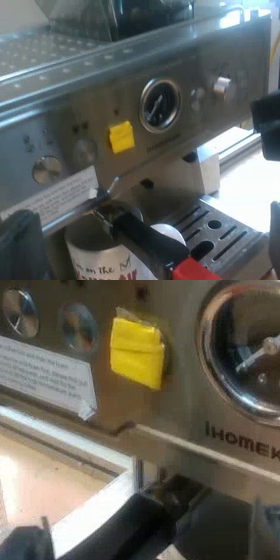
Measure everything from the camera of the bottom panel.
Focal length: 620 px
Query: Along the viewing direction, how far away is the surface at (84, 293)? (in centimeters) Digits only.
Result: 21.5
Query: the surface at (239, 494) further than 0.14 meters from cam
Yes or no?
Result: Yes
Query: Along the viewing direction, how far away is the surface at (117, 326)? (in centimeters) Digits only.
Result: 20.8
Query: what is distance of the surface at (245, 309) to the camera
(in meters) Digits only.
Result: 0.180
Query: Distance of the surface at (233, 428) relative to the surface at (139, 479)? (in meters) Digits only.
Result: 0.215
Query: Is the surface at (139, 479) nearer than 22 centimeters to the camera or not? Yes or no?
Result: No
